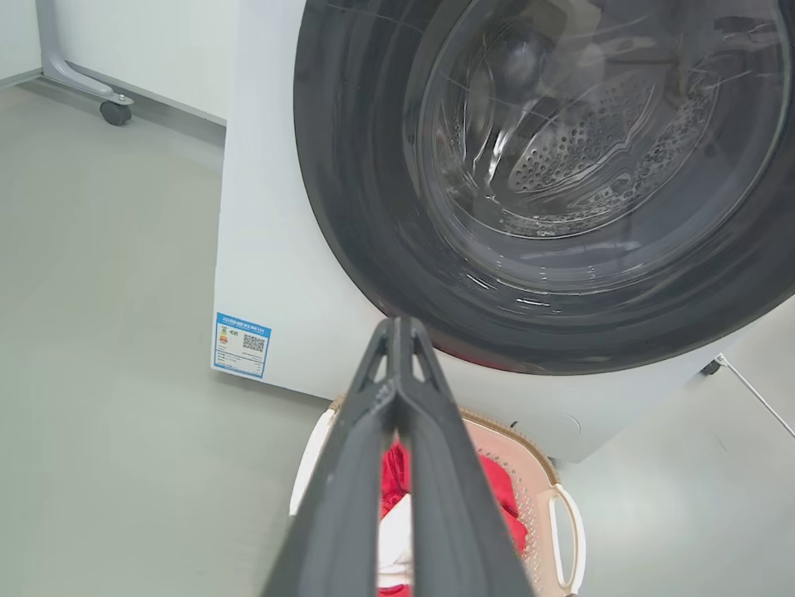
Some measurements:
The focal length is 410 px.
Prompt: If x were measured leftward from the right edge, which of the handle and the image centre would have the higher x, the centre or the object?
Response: the centre

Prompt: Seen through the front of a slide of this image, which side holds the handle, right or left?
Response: right

